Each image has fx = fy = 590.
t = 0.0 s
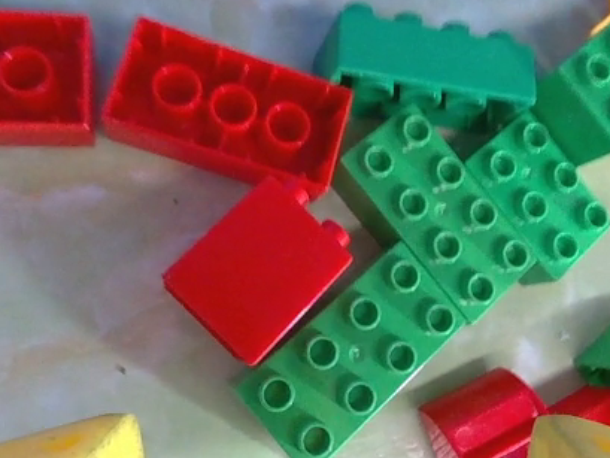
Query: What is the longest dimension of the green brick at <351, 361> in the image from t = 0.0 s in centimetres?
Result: 6.2 cm
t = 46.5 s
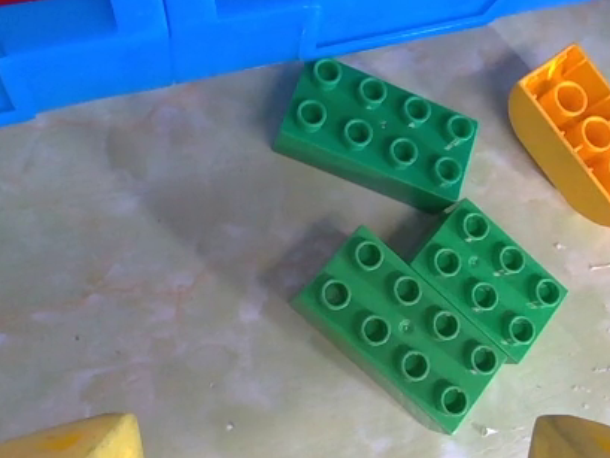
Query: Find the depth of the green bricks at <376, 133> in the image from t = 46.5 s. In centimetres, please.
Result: 19.4 cm
